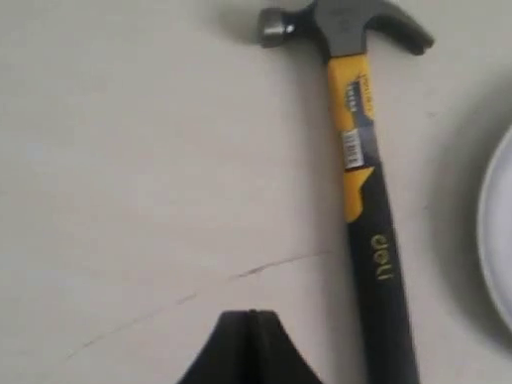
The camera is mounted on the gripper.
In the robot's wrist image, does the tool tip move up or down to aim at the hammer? Up
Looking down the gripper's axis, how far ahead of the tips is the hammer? About 22.7 cm
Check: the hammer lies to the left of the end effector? Nope
